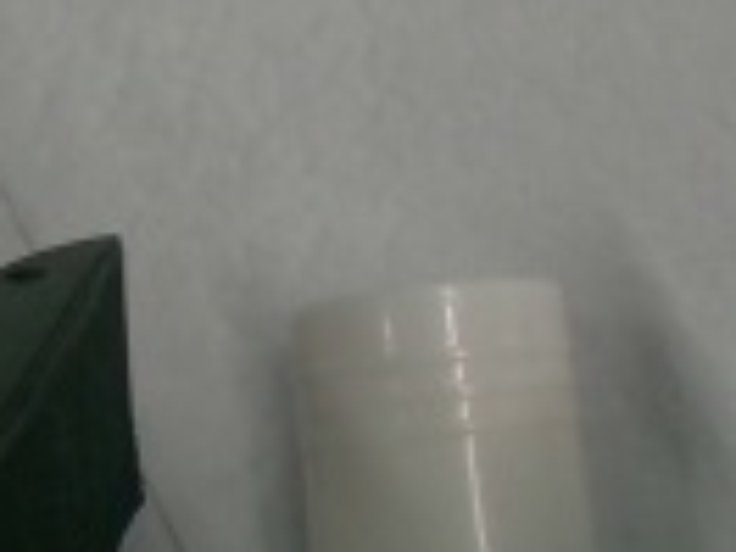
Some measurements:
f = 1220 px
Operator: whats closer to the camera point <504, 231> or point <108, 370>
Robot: Should be point <108, 370>.
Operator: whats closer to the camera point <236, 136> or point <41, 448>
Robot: Should be point <41, 448>.
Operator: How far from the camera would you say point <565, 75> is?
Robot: Approximately 5.2 inches.
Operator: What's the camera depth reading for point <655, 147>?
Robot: It's roughly 5.1 inches from the lens.
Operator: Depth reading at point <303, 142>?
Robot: It's roughly 5.1 inches from the lens.
